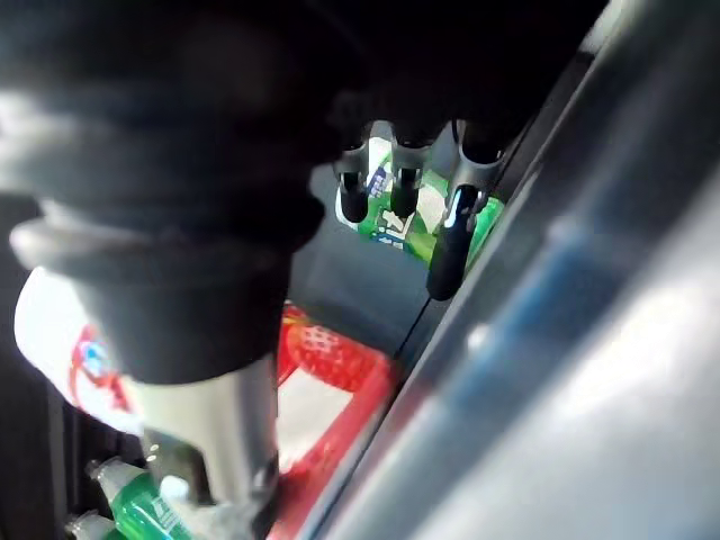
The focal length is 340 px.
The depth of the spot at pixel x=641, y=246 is 0.05m.
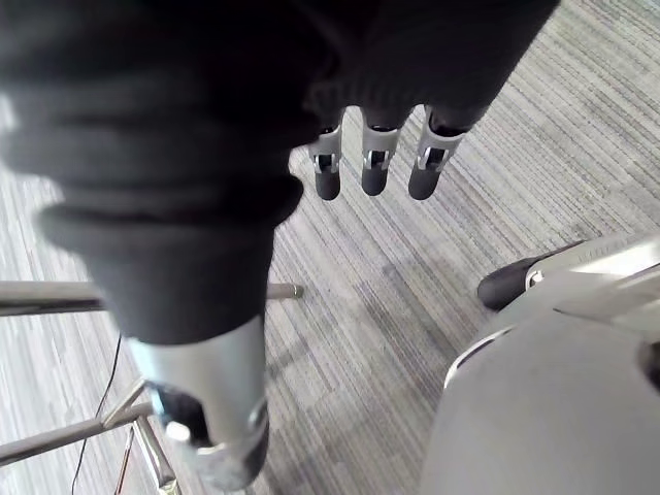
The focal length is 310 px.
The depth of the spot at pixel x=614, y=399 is 0.09m.
